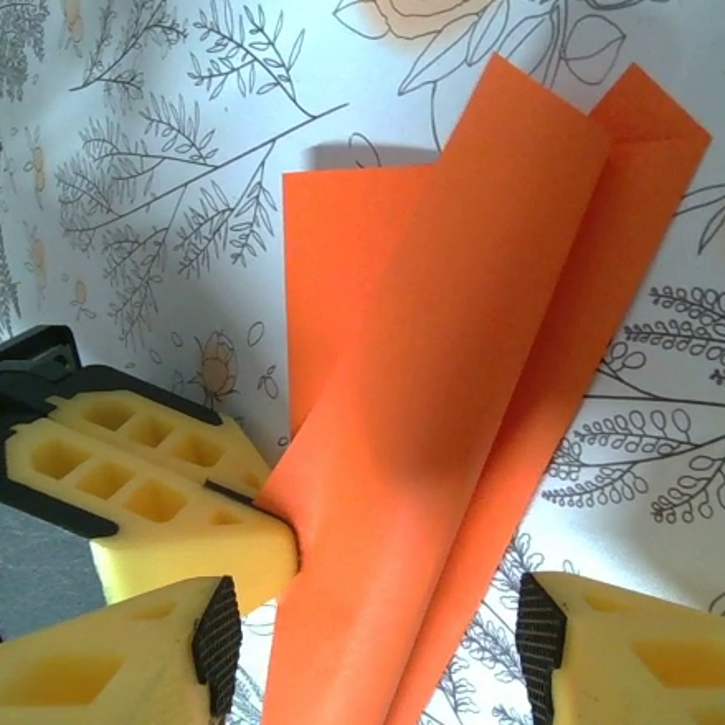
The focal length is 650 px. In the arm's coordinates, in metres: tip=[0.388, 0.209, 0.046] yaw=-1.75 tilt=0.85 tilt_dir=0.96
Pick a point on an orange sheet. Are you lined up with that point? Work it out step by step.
Orange sheet: pixel (375, 478)
Spot straight below the gripper: (496, 544)
Gap right in the picture ≈ -0.016 m
Gap up in the picture ≈ 0.011 m
Picture right, in the arm's axes = (cos(yaw), sin(yaw)) = (cos(-1.75), sin(-1.75)) = (-0.178, -0.984)
Picture up, in the arm's axes = (-sin(yaw), cos(yaw)) = (0.984, -0.178)
Move = gap right × picture right + gap up × picture up = -0.016 × (-0.178, -0.984) + 0.011 × (0.984, -0.178) = (0.014, 0.014) m
Goal = tip + move = (0.388, 0.209) + (0.014, 0.014) = (0.402, 0.223) m
Distance to move = √(0.014² + 0.014²) = 0.01980 m
Lined up (within 0.02 m)? 0.01980 < 0.02, so yes
